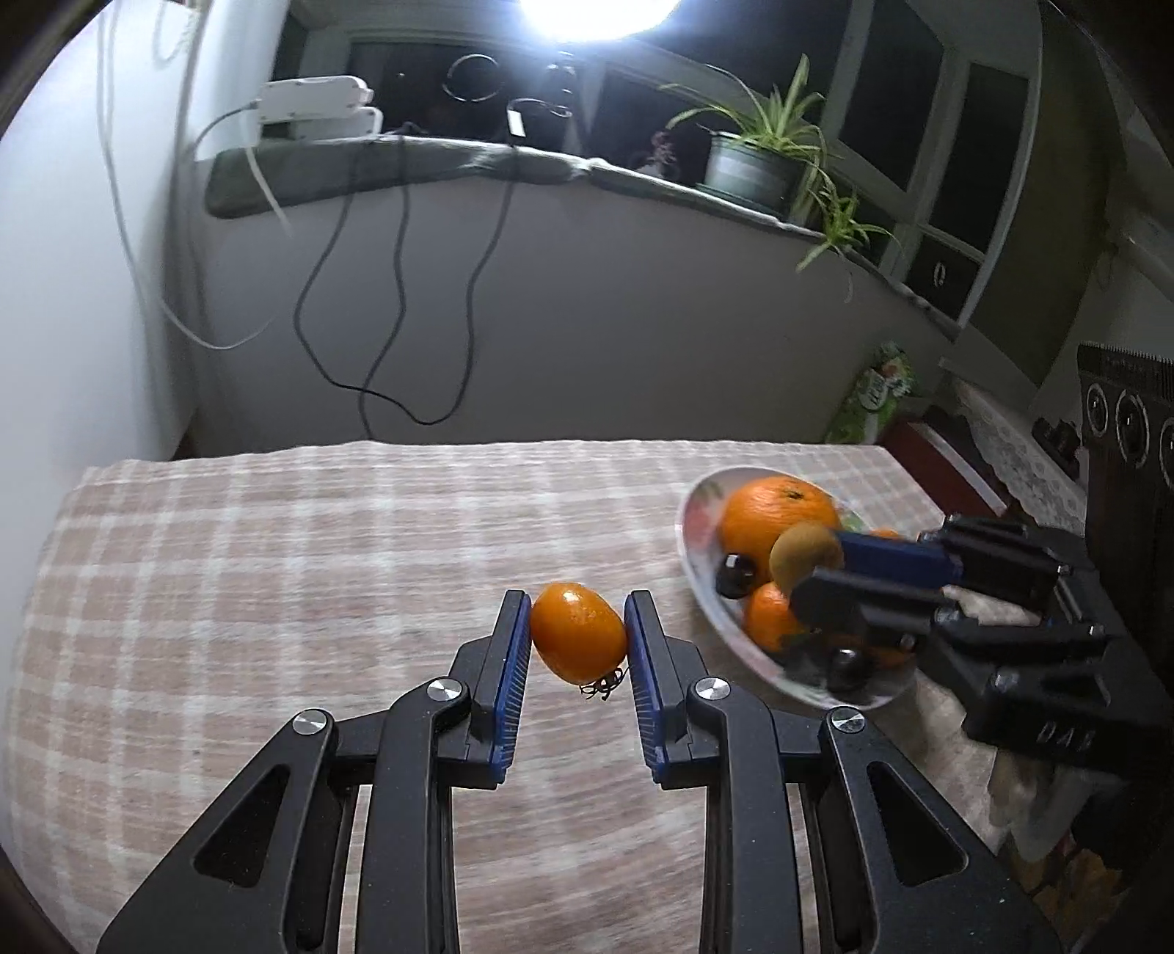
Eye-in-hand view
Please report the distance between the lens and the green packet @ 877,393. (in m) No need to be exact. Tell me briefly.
Looking through the camera, the green packet @ 877,393 is about 0.80 m away.
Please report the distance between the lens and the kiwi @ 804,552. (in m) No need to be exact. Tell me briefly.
Looking through the camera, the kiwi @ 804,552 is about 0.13 m away.
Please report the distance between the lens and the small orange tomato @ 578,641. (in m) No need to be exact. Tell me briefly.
Looking through the camera, the small orange tomato @ 578,641 is about 0.11 m away.
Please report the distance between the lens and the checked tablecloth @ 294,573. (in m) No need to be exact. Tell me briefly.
Looking through the camera, the checked tablecloth @ 294,573 is about 0.19 m away.
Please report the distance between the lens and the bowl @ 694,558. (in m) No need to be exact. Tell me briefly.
Looking through the camera, the bowl @ 694,558 is about 0.23 m away.
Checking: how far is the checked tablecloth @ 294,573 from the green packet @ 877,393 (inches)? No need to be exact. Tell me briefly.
The Euclidean distance from the checked tablecloth @ 294,573 to the green packet @ 877,393 measures 40 in.
